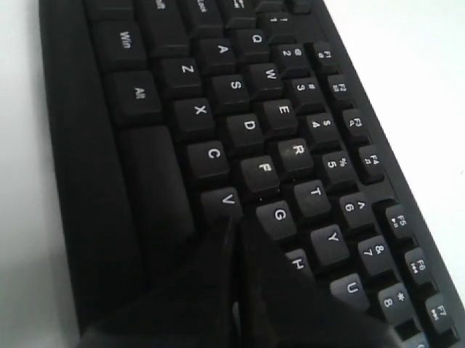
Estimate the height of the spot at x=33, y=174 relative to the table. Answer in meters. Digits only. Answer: 0.000
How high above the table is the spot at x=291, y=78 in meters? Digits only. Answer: 0.019
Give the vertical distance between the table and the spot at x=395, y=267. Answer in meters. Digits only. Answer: 0.023
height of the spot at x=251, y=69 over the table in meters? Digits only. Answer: 0.021
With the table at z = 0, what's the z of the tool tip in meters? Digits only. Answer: 0.023
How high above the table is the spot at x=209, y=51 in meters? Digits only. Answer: 0.020
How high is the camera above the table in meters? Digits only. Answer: 0.136
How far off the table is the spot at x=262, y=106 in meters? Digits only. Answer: 0.021
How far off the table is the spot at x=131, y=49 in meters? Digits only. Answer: 0.018
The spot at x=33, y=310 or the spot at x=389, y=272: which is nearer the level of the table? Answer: spot at x=33, y=310
